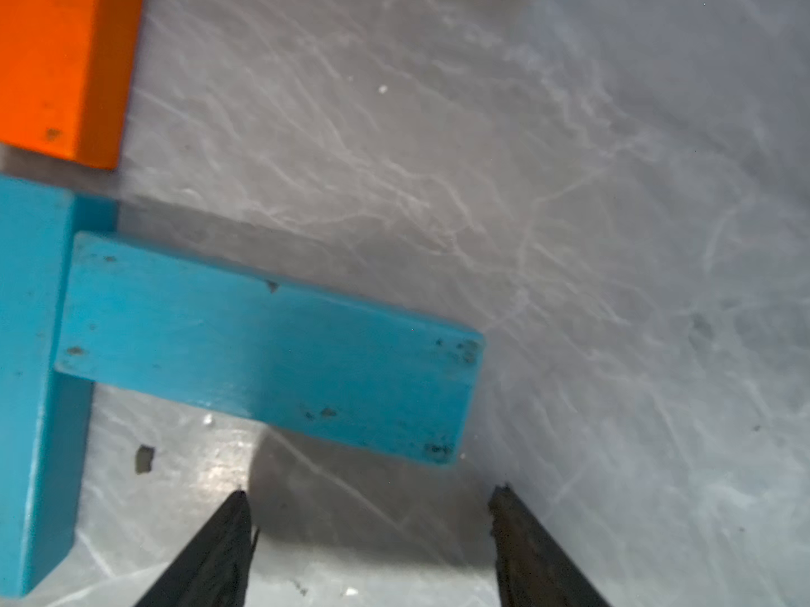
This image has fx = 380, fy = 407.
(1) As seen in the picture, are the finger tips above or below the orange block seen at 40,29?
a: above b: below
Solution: b
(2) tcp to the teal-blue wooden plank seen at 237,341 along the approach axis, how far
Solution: 0.006 meters
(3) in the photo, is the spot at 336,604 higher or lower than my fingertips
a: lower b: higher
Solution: a
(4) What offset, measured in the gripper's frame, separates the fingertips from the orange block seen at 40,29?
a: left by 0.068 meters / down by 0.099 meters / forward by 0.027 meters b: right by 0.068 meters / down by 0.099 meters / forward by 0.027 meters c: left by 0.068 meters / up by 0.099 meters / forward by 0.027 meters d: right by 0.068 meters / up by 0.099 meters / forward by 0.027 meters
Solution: c
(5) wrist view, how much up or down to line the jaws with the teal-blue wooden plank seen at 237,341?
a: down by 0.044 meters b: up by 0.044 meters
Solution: b
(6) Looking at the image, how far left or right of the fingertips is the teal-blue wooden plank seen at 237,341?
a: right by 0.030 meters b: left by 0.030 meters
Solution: b
